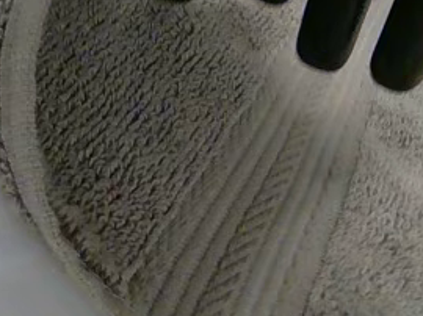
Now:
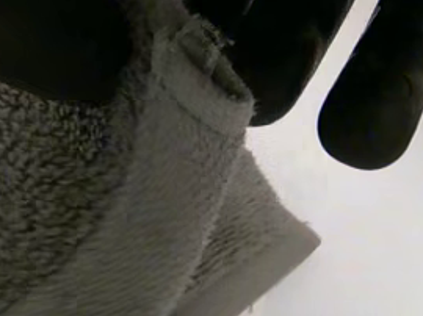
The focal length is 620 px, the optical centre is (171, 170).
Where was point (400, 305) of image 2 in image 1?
out of view
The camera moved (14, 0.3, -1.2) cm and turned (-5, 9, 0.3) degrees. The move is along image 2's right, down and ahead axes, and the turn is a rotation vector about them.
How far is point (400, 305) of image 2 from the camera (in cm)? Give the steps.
In image 1: out of view, so can't triangulate
Depth by eye: about 32.3 cm
